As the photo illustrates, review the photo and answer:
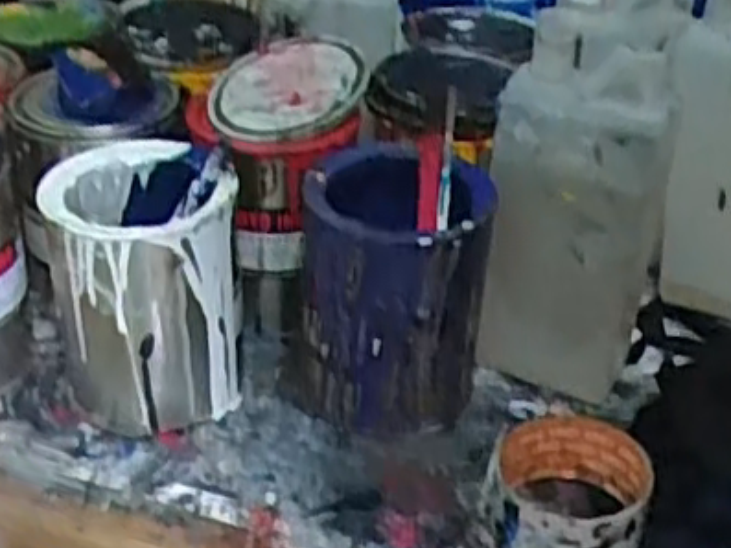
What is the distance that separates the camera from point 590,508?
0.63 metres

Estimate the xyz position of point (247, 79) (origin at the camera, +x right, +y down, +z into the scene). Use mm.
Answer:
(-72, -119, 690)

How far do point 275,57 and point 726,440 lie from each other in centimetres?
36.3

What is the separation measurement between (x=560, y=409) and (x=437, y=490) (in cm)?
10.4

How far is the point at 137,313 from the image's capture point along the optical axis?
1.990ft

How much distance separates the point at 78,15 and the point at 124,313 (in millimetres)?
281

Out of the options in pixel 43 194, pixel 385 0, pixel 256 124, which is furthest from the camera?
pixel 385 0

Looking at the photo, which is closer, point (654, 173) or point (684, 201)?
point (654, 173)

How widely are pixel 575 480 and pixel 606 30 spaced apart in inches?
11.47

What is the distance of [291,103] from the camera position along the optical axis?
2.181 ft

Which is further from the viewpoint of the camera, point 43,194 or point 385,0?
point 385,0

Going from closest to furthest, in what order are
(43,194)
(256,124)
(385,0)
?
(43,194) → (256,124) → (385,0)

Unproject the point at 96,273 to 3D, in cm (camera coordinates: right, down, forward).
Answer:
(-14.1, 0.0, 58.9)

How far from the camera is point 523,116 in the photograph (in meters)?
0.61

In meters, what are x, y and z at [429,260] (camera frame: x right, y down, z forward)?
(0.034, -0.007, 0.593)

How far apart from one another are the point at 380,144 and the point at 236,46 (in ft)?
0.43

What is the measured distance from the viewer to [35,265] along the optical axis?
0.73 m

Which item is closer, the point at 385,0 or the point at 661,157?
the point at 661,157

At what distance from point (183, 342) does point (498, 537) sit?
20.0 cm

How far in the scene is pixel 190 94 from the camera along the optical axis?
27.78 inches

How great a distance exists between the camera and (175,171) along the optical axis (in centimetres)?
64.2

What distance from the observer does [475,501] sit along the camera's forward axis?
628mm

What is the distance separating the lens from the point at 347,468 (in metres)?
0.64
